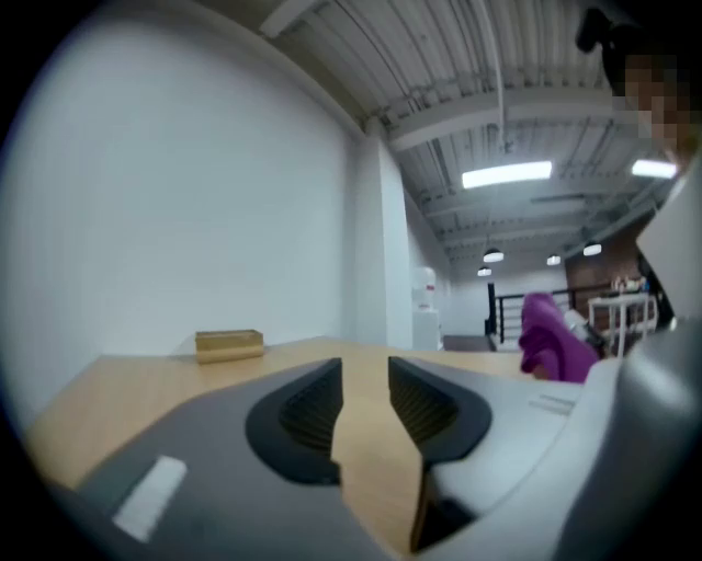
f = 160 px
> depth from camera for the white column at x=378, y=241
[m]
Approx. 1.076 metres.
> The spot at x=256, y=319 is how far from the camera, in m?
Approx. 0.598 metres.
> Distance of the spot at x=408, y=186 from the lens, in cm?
Approx. 215.7 centimetres.
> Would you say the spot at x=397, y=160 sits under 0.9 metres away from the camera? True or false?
False.
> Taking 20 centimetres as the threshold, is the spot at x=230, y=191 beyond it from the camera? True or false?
True.
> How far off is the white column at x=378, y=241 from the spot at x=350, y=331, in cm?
Approx. 62.5 centimetres.
